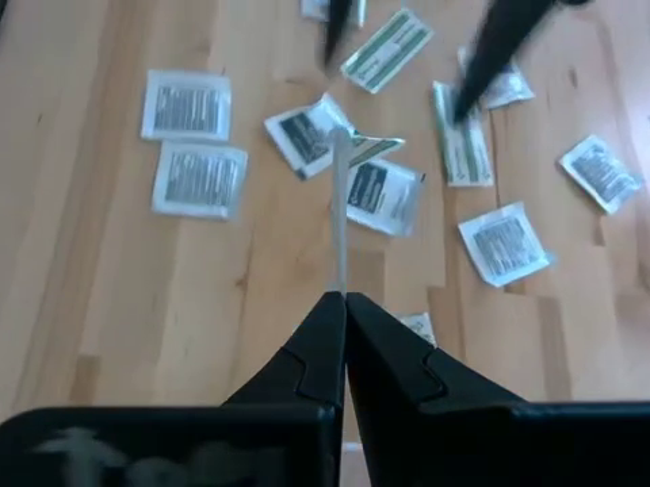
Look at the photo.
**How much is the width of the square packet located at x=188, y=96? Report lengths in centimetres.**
5.7 cm

